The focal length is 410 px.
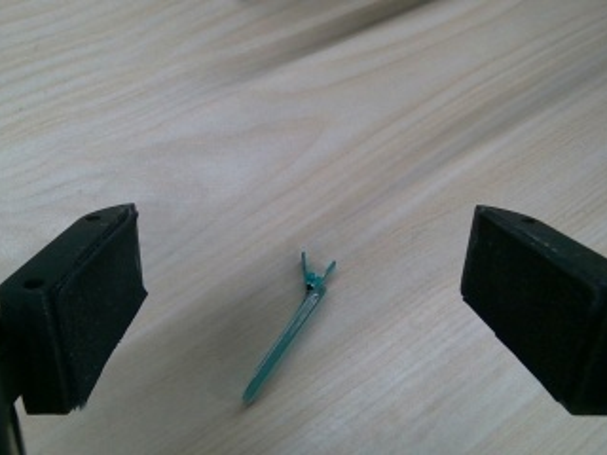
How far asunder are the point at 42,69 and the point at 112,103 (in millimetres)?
30

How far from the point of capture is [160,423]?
0.127 m

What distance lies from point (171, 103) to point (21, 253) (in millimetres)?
77

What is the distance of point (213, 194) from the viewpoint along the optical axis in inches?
5.99

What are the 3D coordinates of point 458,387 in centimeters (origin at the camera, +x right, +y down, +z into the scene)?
(5.6, 5.8, 15.4)

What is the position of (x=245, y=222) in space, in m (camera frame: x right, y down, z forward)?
(-0.022, -0.002, 0.152)

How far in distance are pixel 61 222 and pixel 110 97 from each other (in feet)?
0.172

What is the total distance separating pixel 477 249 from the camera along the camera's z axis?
100mm

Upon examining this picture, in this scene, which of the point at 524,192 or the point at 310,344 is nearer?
the point at 310,344

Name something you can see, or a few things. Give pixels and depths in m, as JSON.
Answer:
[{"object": "small green clip", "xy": [291, 332], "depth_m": 0.140}]

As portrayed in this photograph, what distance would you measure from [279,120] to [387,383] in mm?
108

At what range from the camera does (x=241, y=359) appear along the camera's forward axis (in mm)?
139

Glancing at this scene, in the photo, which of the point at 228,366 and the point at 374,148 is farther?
the point at 374,148

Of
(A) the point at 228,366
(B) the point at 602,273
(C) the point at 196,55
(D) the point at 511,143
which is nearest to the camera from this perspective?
(B) the point at 602,273

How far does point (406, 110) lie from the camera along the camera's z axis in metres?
0.182

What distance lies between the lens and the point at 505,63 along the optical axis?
0.663ft

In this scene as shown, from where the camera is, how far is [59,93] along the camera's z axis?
149 mm

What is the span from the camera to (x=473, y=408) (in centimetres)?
15.3
